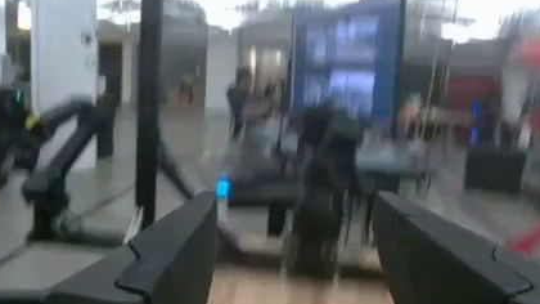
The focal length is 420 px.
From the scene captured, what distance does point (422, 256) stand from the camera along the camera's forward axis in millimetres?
82

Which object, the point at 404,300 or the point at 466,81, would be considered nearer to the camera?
the point at 404,300

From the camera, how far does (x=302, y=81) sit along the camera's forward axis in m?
1.711

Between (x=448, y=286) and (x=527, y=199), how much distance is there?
17.432 feet

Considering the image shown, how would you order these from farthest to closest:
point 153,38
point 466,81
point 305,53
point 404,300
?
point 466,81
point 305,53
point 153,38
point 404,300

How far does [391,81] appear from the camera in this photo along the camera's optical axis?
1198 mm

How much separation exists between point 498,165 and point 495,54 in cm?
119.0

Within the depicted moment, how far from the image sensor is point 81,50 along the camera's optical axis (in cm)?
440.2

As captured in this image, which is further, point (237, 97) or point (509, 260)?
point (237, 97)

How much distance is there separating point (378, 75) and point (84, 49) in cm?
402.7

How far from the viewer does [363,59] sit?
1.334 metres

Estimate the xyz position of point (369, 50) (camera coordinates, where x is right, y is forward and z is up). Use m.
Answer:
(0.309, 1.298, 0.315)

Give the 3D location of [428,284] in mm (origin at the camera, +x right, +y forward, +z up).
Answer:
(30, 81, -25)

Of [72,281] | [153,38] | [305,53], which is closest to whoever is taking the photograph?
[72,281]

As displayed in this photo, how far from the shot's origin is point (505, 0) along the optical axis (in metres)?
4.195

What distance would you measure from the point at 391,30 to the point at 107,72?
4.316 m

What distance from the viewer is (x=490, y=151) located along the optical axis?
4.586 metres

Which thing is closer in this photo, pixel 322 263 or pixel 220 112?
pixel 322 263

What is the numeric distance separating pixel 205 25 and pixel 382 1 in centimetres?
375.8

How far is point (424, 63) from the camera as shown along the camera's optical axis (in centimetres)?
455.1

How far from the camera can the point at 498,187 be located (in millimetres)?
4645

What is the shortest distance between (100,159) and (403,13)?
4.426 meters

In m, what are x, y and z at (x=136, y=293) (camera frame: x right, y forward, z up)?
(-0.019, 0.058, -0.020)
